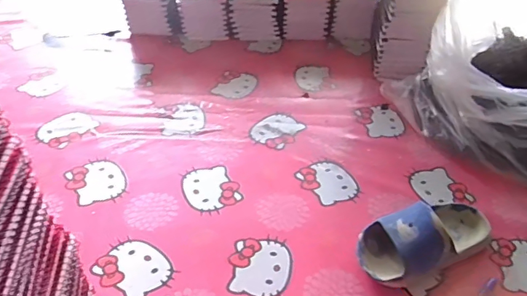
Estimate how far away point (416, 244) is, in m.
0.527
